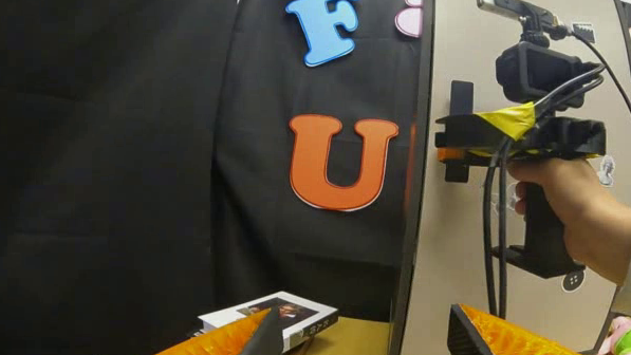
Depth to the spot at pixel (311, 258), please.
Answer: 35.4 in
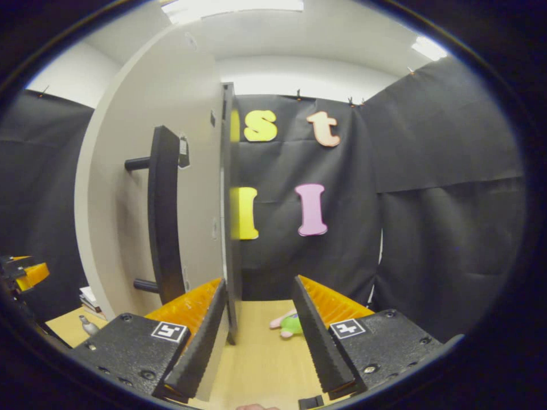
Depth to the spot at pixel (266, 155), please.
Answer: 46.3 in
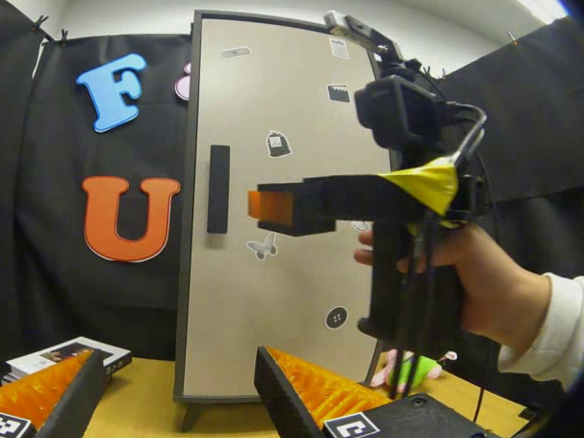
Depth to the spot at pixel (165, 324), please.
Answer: 30.6 in
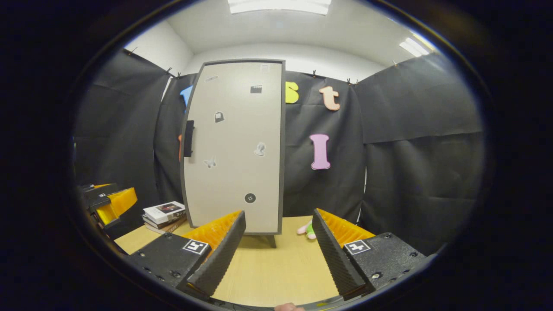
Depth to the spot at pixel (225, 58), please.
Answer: 44.6 in
